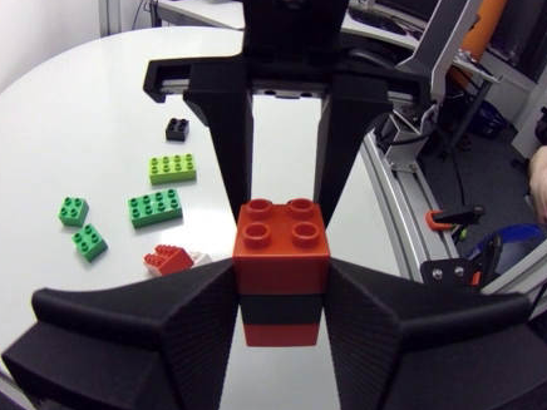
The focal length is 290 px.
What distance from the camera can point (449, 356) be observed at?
0.034 metres

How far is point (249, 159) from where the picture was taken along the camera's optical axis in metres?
0.140

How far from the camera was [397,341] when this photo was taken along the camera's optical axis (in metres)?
0.039

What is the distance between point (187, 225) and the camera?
0.331 meters

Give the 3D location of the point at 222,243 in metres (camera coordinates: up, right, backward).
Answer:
(-0.045, -0.059, -0.325)

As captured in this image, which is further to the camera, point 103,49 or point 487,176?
point 487,176

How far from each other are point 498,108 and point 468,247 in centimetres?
232.6

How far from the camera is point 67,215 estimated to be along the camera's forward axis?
0.924 feet

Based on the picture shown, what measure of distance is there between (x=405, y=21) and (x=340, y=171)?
6.844 feet

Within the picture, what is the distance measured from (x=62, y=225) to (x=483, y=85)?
2.027m

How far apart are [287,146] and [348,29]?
934 mm

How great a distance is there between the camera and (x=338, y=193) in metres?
0.132

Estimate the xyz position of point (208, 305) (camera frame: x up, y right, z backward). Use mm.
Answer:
(-26, -16, -69)

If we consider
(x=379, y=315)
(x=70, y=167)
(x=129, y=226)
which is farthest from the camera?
(x=70, y=167)

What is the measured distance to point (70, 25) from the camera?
26.70 inches

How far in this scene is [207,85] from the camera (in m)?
0.124

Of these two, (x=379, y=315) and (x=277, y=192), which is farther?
(x=277, y=192)
